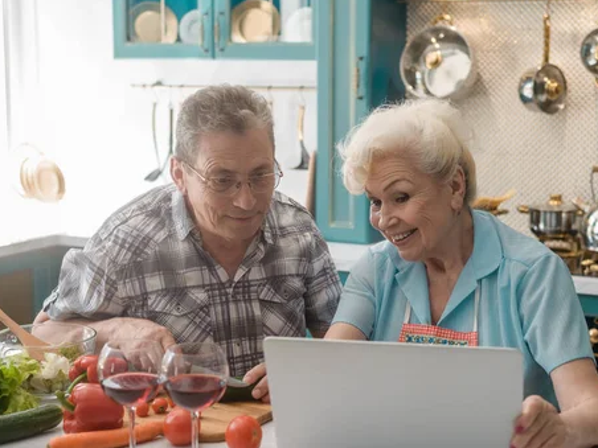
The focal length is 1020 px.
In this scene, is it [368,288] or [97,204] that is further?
[97,204]

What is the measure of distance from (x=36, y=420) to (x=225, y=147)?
75 cm

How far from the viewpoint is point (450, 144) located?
6.51 ft

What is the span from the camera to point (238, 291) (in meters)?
2.36

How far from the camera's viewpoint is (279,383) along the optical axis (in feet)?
4.86

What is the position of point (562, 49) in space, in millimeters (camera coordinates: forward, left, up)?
(3586, -932, 617)

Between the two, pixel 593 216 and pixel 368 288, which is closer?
pixel 368 288

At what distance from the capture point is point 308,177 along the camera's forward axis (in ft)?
12.3

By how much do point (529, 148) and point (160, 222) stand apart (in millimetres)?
1770

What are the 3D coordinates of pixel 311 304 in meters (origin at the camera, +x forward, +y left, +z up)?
(2.46, -0.03, -0.20)

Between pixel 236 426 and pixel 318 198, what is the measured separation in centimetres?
213

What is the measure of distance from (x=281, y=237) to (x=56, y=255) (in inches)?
71.6

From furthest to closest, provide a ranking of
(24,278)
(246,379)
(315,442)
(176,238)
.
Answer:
1. (24,278)
2. (176,238)
3. (246,379)
4. (315,442)

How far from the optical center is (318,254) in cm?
247

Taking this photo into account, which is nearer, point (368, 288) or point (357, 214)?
point (368, 288)

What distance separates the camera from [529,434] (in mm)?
1402

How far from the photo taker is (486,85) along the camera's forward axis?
373cm

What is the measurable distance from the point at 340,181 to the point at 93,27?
1569 millimetres

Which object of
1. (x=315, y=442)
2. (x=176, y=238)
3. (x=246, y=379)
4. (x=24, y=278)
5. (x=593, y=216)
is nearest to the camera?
(x=315, y=442)

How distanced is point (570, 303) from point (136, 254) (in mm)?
994

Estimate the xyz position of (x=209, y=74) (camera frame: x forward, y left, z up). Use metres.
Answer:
(4.26, 0.37, 0.62)

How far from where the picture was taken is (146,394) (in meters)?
1.49

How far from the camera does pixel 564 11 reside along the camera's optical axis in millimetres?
3560
